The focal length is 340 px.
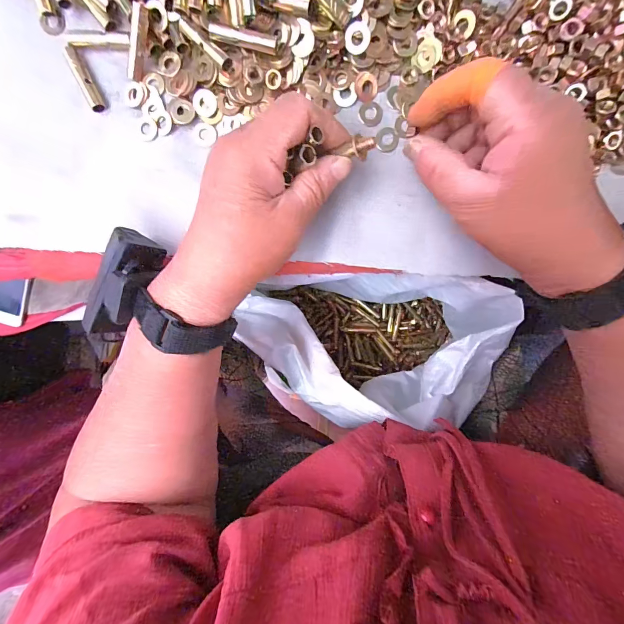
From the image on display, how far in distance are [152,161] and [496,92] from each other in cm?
22.4

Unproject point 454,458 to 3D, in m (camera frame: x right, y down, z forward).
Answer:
(0.105, 0.108, 0.250)

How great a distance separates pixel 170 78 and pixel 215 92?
0.037m

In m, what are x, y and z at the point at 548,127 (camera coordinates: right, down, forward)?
(0.114, -0.089, 0.165)

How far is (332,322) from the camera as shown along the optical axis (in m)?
0.569

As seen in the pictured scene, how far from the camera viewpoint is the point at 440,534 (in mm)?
218

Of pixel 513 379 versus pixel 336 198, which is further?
pixel 513 379

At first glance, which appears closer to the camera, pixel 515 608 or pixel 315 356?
pixel 515 608

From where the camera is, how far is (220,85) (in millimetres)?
237

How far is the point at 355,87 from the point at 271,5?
0.070 metres

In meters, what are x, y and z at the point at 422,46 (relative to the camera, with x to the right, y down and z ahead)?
(0.075, -0.181, 0.231)

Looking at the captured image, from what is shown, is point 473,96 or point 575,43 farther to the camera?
point 575,43

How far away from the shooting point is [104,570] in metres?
0.198

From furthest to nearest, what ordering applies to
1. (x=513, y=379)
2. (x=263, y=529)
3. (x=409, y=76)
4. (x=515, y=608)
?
(x=513, y=379) → (x=409, y=76) → (x=263, y=529) → (x=515, y=608)

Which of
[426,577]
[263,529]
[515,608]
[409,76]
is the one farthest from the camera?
[409,76]

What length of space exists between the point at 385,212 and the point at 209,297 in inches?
5.54

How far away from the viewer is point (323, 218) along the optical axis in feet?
0.808

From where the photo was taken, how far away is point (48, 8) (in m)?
0.234

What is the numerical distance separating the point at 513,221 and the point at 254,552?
235 millimetres

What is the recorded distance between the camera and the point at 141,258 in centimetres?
22.0

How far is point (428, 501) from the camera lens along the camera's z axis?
9.43 inches

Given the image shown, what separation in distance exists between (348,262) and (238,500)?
237 millimetres

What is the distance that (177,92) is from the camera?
24.4cm
